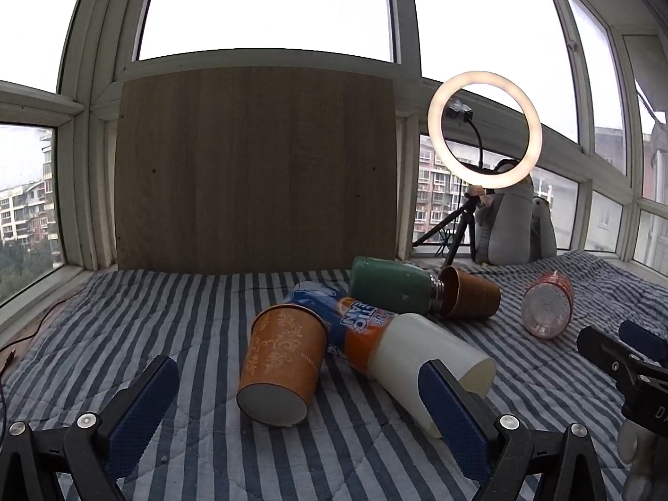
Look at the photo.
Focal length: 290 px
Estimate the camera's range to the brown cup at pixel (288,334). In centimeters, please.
The estimated depth of the brown cup at pixel (288,334) from the camera is 22.6 cm.
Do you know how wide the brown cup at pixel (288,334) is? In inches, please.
The brown cup at pixel (288,334) has a width of 2.3 in.
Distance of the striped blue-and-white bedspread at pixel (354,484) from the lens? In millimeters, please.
From the lens, the striped blue-and-white bedspread at pixel (354,484) is about 155 mm away.
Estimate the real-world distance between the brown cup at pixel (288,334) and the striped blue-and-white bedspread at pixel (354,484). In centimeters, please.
The real-world distance between the brown cup at pixel (288,334) and the striped blue-and-white bedspread at pixel (354,484) is approximately 12.5 cm.
